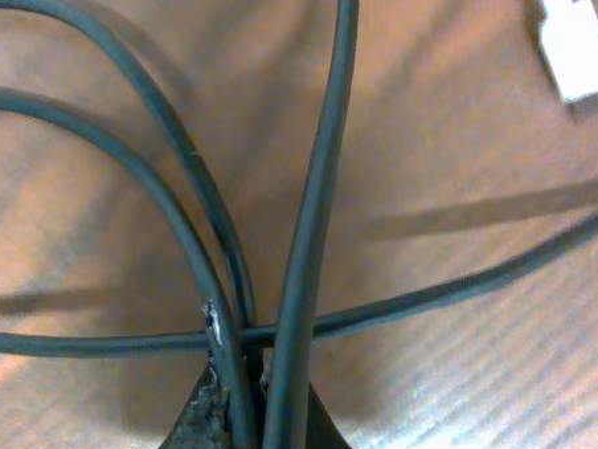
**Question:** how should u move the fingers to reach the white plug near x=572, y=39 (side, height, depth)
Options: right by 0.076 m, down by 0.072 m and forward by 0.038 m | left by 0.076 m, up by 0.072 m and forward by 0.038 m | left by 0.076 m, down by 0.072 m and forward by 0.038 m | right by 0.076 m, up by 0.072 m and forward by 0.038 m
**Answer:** right by 0.076 m, up by 0.072 m and forward by 0.038 m

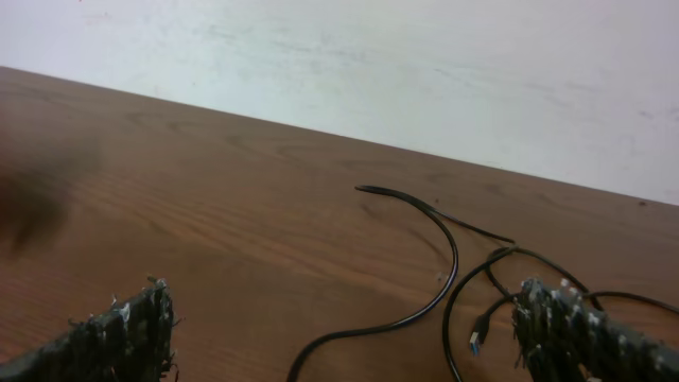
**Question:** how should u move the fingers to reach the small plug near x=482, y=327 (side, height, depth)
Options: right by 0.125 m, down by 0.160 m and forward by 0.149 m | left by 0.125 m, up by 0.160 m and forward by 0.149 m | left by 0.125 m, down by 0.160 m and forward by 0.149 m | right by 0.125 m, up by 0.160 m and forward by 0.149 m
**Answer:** right by 0.125 m, down by 0.160 m and forward by 0.149 m

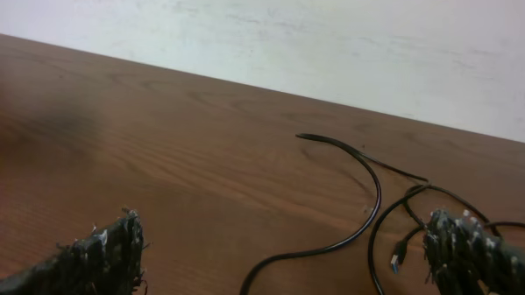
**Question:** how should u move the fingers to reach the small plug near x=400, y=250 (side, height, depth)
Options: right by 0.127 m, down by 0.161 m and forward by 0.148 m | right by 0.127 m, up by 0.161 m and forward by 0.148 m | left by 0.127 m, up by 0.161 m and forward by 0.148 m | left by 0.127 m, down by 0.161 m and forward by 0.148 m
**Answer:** right by 0.127 m, down by 0.161 m and forward by 0.148 m

